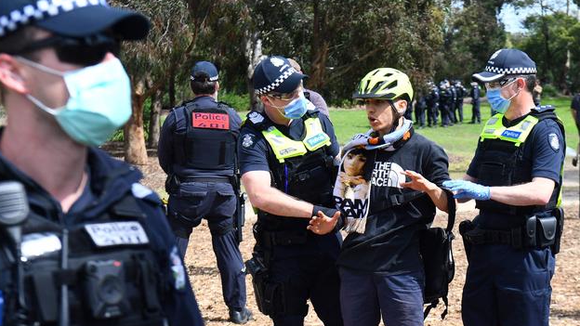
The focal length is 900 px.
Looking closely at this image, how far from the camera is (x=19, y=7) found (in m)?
2.18

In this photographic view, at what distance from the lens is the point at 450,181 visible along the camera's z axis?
4727 mm

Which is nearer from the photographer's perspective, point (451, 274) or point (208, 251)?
point (451, 274)

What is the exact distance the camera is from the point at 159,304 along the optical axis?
236 cm

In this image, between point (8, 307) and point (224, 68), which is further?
point (224, 68)

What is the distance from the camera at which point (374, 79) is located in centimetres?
483

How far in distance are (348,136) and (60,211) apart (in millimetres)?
28684

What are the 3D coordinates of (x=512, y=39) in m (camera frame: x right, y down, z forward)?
(19.26, -10.70, 77.83)

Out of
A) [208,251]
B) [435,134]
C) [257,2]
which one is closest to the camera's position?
[208,251]

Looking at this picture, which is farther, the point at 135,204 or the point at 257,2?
the point at 257,2

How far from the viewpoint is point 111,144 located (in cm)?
2790

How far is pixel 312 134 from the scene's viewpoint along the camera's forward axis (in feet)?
17.0

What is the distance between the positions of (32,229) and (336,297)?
3271 millimetres

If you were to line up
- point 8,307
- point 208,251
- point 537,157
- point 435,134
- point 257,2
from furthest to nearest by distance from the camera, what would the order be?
point 435,134, point 257,2, point 208,251, point 537,157, point 8,307

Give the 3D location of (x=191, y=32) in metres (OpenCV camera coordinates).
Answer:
(-2.14, -2.86, 19.65)

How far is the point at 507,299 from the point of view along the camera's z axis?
5.02 meters

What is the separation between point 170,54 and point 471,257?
14554 mm

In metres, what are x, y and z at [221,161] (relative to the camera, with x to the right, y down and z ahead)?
(-0.58, -0.02, 7.64)

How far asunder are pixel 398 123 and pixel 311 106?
0.71 m

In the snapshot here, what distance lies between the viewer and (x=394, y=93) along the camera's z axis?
4786 mm

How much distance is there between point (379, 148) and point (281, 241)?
85 cm

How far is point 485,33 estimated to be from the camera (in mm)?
62478

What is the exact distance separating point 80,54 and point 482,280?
11.3ft
